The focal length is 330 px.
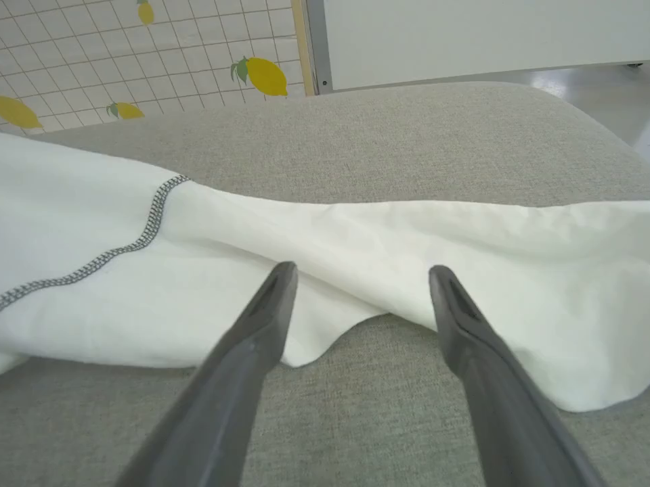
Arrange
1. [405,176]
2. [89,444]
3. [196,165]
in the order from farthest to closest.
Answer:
[196,165]
[405,176]
[89,444]

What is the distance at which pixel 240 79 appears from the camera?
75.5 cm

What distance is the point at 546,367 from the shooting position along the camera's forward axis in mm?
134

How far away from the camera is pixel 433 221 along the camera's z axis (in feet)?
0.60

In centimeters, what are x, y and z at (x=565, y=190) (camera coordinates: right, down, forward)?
(16.4, -3.6, 21.2)

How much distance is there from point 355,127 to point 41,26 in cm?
77.2

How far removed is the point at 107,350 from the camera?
15.1 centimetres

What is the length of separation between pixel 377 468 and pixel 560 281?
12.5 centimetres

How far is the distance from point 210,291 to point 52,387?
77mm

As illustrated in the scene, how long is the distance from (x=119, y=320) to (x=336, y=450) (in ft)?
0.37

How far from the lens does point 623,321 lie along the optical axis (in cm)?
13.4

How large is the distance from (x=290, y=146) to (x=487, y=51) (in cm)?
92.5

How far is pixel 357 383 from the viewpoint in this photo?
135 mm

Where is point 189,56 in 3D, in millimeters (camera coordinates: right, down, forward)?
(-286, -397, 714)

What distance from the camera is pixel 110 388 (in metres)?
0.15

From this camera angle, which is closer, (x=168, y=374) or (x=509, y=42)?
(x=168, y=374)

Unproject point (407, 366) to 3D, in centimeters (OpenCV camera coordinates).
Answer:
(3.5, 5.2, 13.7)

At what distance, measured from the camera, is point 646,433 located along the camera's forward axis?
116 mm

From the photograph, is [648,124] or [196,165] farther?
[648,124]

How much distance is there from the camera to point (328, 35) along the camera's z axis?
2.780ft

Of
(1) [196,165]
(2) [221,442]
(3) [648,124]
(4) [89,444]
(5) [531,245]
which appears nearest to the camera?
(2) [221,442]

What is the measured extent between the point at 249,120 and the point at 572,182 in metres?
0.26

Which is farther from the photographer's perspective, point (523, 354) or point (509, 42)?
point (509, 42)
